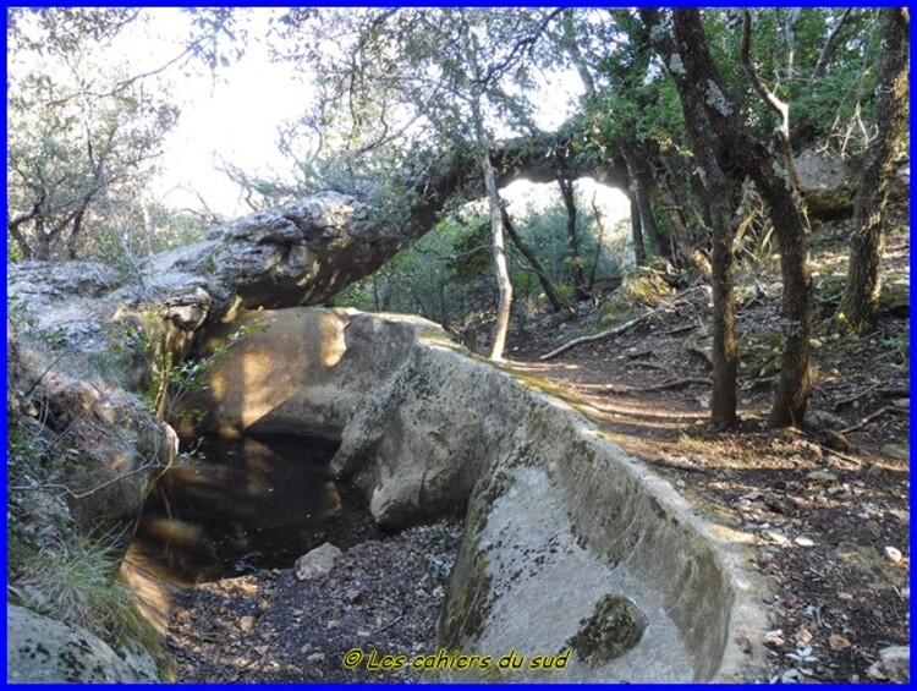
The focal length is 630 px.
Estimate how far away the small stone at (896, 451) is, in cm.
540.6
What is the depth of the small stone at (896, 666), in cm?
299.0
